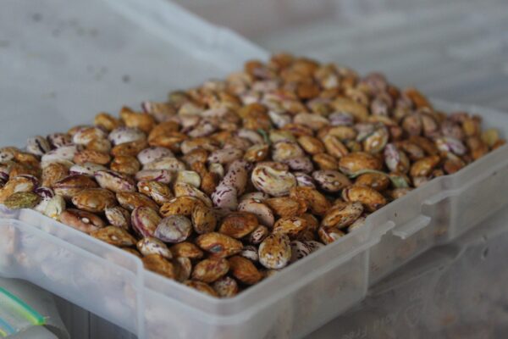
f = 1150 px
the purple speckled bean @ (273, 180) measured length: 1.5 cm.
estimated depth of the purple speckled bean @ (273, 180): 38.6 cm.
the container handle distance from viewpoint: 37.2 cm.
range the purple speckled bean @ (273, 180) to the container handle @ (411, 226): 4.9 cm.
